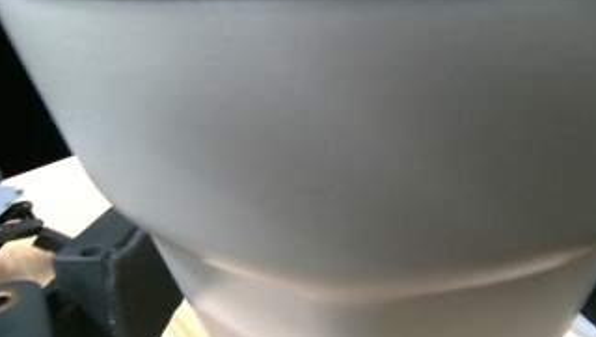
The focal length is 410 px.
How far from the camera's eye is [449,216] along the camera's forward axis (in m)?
0.045

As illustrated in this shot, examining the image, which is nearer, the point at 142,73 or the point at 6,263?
the point at 142,73

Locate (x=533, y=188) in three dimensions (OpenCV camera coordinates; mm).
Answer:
(27, 2, 44)

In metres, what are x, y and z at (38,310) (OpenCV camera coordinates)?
(-0.039, 0.021, 0.064)

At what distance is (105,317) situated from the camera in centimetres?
7.2

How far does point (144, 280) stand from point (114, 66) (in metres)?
0.047

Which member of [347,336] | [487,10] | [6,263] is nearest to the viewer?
[487,10]

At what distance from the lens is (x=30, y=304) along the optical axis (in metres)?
0.066

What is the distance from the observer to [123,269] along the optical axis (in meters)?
0.072

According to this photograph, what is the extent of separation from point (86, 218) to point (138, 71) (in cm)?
51.2

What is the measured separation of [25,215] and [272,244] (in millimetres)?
444

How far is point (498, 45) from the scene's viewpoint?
0.035m

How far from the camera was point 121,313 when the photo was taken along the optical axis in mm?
72

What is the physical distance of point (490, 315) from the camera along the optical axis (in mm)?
59

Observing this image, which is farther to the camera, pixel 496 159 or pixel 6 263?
pixel 6 263

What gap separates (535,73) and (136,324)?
0.245 ft

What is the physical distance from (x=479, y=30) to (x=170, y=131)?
1.30 inches

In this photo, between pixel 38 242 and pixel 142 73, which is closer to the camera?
pixel 142 73

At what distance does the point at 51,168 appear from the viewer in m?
0.577

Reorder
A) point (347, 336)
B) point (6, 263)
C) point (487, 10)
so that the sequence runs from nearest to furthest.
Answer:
1. point (487, 10)
2. point (347, 336)
3. point (6, 263)

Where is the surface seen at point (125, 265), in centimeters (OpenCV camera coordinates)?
(-2.9, 1.6, 7.2)

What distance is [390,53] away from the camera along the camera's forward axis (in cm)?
3.6
